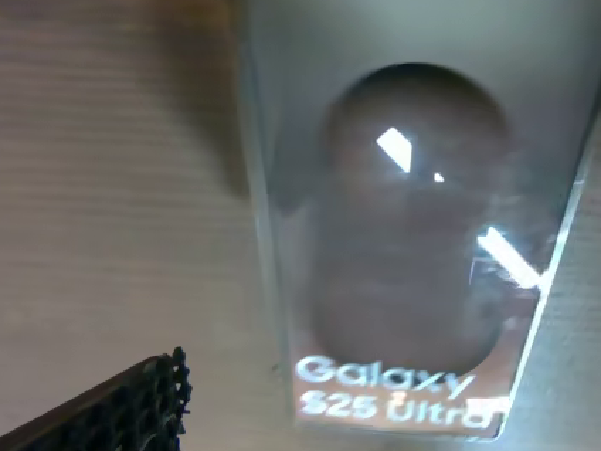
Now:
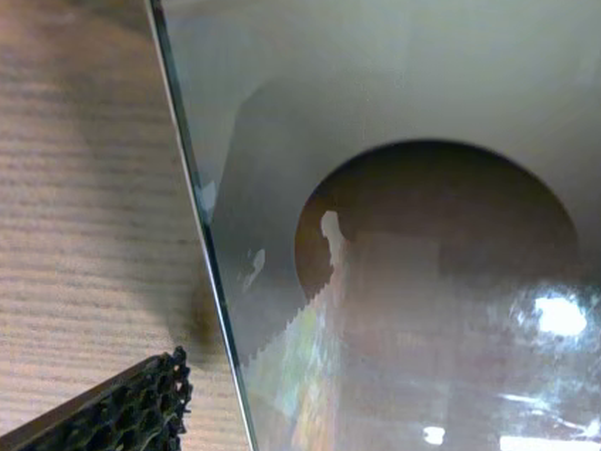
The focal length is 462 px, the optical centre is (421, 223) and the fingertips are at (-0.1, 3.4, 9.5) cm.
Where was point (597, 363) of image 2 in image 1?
[529, 228]
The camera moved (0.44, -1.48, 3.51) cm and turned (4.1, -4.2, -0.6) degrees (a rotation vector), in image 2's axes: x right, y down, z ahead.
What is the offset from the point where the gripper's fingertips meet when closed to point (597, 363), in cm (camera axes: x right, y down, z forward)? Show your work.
Same point in image 1: (529, 228)
Lens distortion: small
With the camera's turn undone = (529, 228) rotated by (-4.1, 4.2, 0.6) degrees = (566, 263)
Shift in y = 263 - 363 = -100 px
Pixels from centre = 263 - 223 = 40 px
Depth = (focal length · move down - pixels from centre · move ahead) / shift = (462 · (-1.48) - 40 · 3.51) / (-100) = (-683.76 - 140.4) / (-100) = -824.16 / (-100) = 8.2 cm
Right of the camera = (x - centre x) · depth / focal length = (597 - 421) · 8.2 / 462 = 3.1 cm
Down from the camera = (y - centre y) · depth / focal length = (363 - 223) · 8.2 / 462 = 2.5 cm
From the fingertips = (right, down, depth) - fingertips = (3.1, 2.5, 8.2) - (-0.1, 3.4, 9.5) = (3.2, -0.9, -1.3) cm
Between the fingers? maybe
